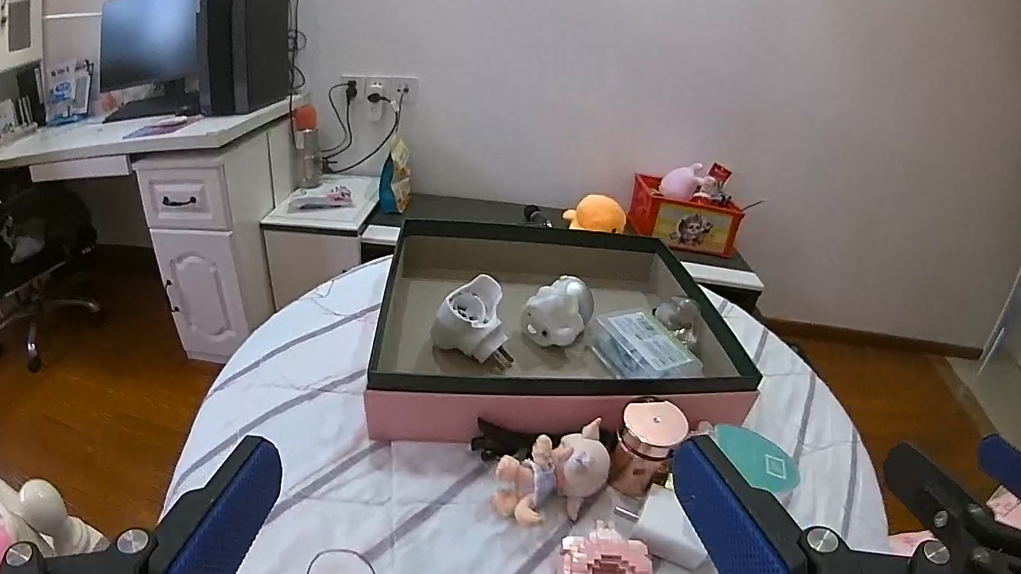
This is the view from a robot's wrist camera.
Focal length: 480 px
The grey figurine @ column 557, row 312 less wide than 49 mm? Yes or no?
no
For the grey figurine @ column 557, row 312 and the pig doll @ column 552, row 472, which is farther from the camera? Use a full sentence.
Of the grey figurine @ column 557, row 312 and the pig doll @ column 552, row 472, the one with the larger depth is the grey figurine.
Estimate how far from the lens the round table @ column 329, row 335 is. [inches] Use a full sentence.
Seen from the camera, the round table @ column 329, row 335 lies at a depth of 15.5 in.
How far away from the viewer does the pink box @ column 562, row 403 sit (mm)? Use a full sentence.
The pink box @ column 562, row 403 appears at a camera distance of 292 mm.
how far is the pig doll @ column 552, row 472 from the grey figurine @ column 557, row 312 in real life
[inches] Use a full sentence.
The real-world distance between the grey figurine @ column 557, row 312 and the pig doll @ column 552, row 472 is approximately 5.7 in.
